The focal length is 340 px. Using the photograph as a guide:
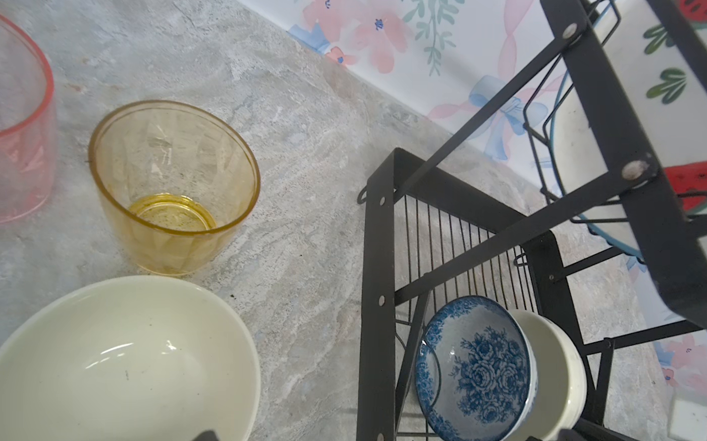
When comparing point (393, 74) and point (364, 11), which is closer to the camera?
point (364, 11)

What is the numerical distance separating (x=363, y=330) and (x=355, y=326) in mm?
27

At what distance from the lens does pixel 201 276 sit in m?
0.273

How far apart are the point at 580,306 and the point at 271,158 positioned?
1.764 ft

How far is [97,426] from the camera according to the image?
0.206 meters

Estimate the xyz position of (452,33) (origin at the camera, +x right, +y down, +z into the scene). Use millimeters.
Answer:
(136, -233, 468)

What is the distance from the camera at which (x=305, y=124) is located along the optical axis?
0.400m

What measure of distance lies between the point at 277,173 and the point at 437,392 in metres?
0.253

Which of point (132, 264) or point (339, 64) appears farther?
point (339, 64)

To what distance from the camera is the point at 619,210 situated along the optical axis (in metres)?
0.165

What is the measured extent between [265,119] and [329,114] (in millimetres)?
84

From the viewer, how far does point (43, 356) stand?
185 mm

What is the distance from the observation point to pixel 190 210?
0.953 feet

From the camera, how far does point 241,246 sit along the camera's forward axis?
299 mm

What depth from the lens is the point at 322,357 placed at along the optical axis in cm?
28.7

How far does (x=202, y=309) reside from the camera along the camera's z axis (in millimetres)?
215

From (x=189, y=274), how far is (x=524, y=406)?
27.2 centimetres

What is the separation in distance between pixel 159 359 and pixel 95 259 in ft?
0.254

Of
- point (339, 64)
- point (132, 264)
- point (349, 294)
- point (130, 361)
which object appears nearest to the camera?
point (130, 361)

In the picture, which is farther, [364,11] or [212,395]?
[364,11]

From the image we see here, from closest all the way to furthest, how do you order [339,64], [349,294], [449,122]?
[349,294], [339,64], [449,122]

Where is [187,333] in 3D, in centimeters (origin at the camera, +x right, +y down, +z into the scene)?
(-11.1, 7.3, 23.7)

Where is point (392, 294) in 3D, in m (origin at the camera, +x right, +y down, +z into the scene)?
(0.032, 0.056, 0.265)
